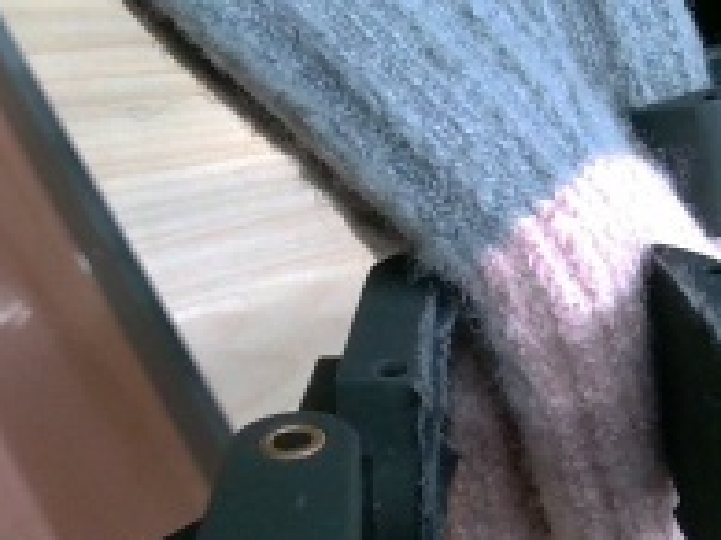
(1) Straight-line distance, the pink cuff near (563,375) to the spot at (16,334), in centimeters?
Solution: 15.3 centimeters
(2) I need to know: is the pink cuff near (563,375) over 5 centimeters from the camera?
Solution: yes
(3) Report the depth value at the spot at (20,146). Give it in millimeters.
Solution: 175 millimeters
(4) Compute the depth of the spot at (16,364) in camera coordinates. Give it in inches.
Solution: 8.1 inches
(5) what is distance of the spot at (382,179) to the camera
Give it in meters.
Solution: 0.087 meters
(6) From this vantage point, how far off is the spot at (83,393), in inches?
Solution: 7.2 inches
